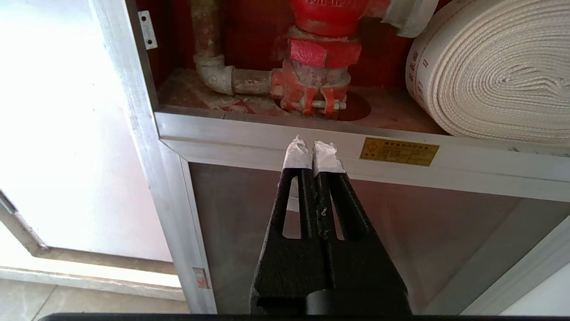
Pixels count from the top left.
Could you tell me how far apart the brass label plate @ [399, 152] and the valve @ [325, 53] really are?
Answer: approximately 153 mm
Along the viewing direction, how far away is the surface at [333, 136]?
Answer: approximately 360 mm
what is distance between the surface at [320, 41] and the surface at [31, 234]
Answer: approximately 1182 mm
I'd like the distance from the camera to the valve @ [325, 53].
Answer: approximately 337 mm
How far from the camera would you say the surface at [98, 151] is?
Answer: approximately 703 mm
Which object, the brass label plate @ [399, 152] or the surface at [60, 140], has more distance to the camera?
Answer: the surface at [60, 140]
